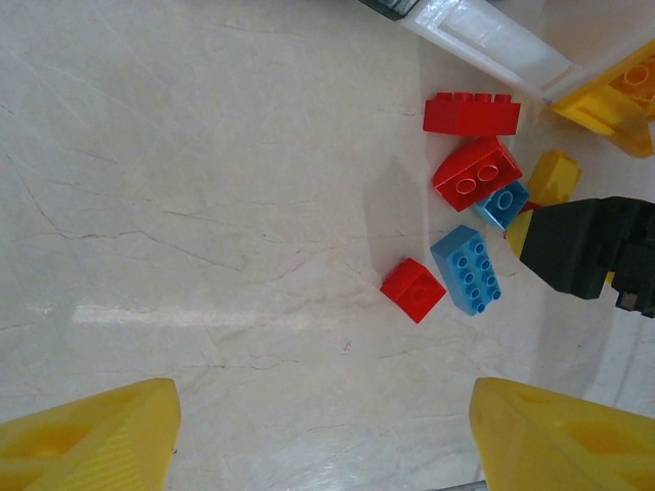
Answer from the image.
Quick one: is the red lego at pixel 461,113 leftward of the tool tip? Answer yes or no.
No
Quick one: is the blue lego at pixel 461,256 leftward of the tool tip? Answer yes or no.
No
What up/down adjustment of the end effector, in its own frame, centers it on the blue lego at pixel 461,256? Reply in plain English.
The gripper should go 5.6 centimetres down.
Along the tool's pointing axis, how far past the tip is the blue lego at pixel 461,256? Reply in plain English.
17.9 centimetres along the approach axis.
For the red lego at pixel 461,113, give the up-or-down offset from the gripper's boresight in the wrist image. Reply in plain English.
Target offset 4.1 centimetres up.
